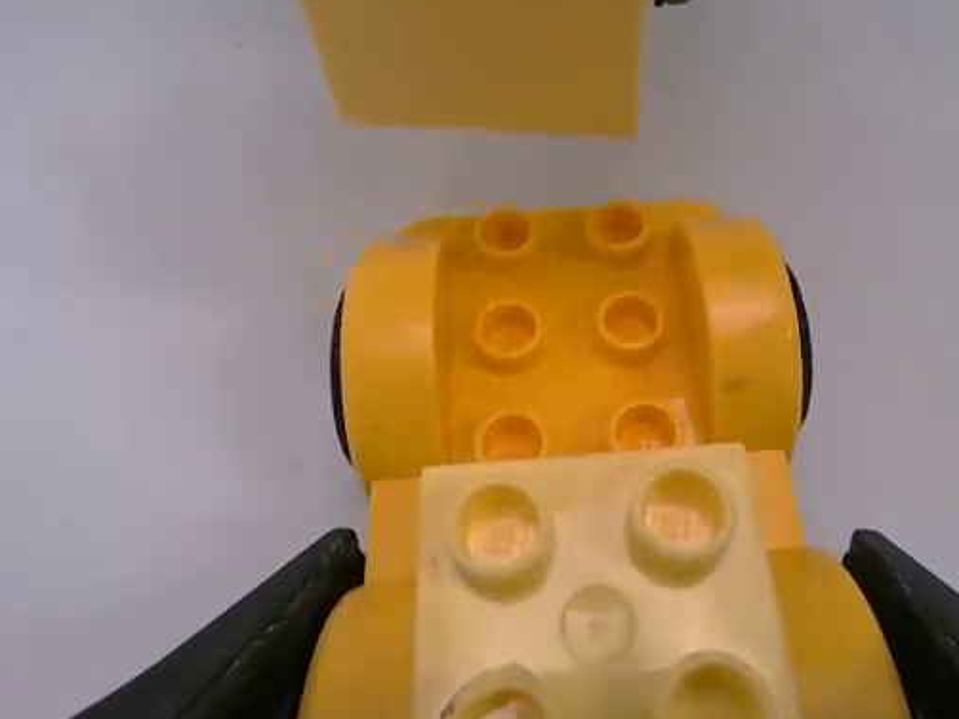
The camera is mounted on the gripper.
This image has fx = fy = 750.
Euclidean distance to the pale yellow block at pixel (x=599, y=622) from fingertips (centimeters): 3.0
